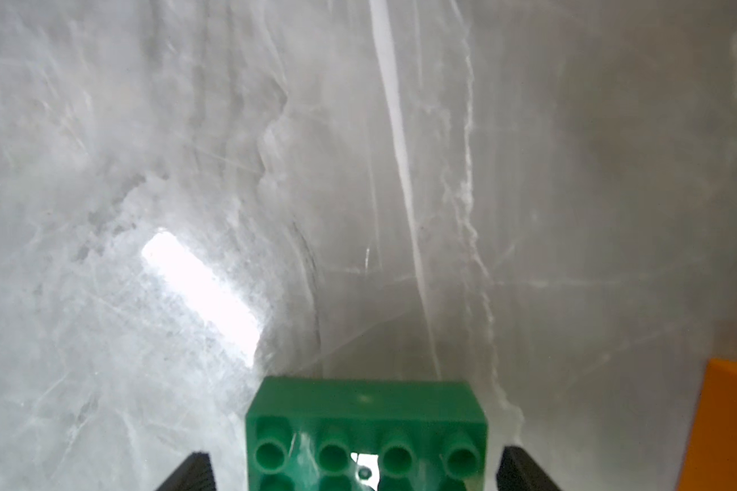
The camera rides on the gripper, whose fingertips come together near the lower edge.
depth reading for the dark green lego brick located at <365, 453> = 3.9 inches
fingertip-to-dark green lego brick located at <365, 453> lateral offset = 0.2 inches right
